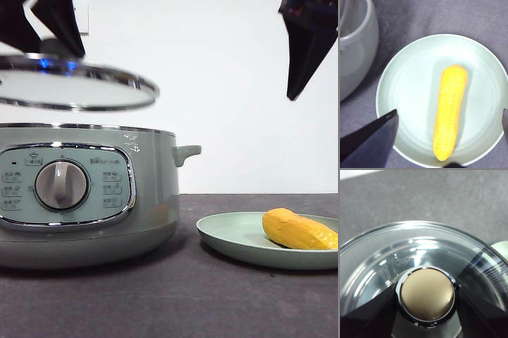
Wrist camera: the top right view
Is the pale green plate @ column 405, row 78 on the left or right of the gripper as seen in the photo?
left
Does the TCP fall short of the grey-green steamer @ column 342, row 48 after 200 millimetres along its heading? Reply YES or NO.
NO.
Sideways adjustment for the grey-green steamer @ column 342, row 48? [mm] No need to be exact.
124 to the left
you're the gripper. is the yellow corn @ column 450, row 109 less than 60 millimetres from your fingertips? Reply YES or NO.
NO.
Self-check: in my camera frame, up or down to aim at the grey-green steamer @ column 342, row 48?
up
